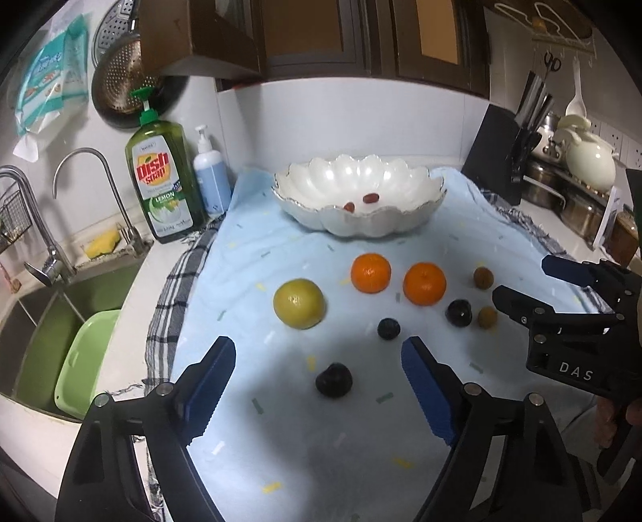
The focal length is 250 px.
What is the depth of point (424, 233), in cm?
35.2
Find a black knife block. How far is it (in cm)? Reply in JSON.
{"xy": [496, 162], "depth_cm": 41.2}
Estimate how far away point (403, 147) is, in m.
0.514
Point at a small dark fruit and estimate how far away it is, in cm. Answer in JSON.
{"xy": [333, 381], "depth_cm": 17.4}
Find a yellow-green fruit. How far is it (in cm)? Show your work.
Pixel: (299, 303)
Endpoints: (288, 281), (310, 326)
Size in the image = √((310 − 288)² + (326 − 281)²) = 50 px
True size ≈ 4.7 cm
Depth = focal length × true size / size in the image = 250 × 4.7 / 50 = 23.5 cm
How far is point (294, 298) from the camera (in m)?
0.217
